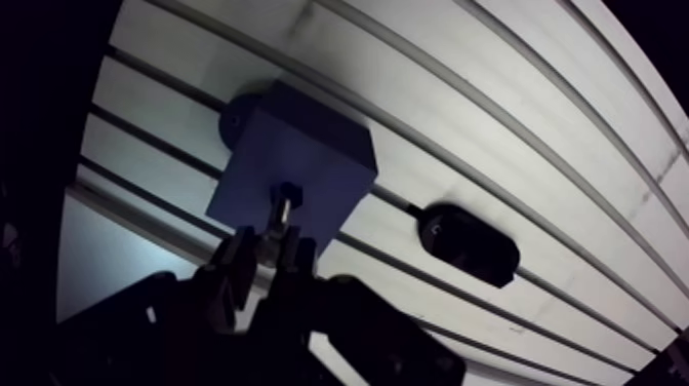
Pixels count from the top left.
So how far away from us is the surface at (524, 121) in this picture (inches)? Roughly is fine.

The surface at (524, 121) sits about 10 in away.

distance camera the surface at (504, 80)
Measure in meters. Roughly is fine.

The surface at (504, 80) sits about 0.25 m away.

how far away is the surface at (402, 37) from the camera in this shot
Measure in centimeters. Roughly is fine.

Looks like 24 cm.

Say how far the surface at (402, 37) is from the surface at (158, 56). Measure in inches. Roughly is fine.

About 7 in.

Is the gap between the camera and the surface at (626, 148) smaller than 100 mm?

nope

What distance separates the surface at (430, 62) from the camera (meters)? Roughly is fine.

It's roughly 0.25 m from the lens.

